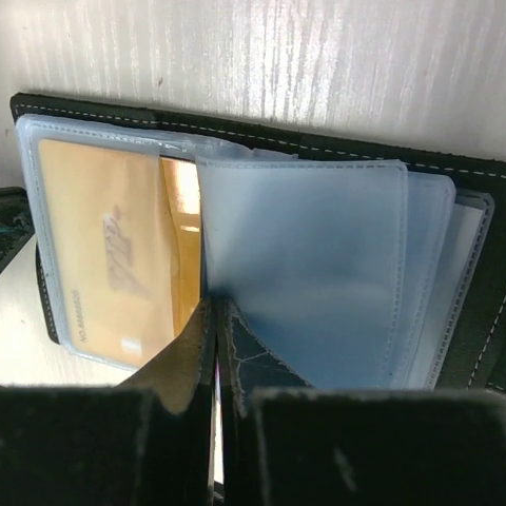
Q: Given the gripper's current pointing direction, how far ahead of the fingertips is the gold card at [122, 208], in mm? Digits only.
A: 19
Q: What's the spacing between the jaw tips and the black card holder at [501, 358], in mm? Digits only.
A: 81
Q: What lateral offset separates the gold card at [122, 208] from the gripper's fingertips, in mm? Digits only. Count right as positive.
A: -29
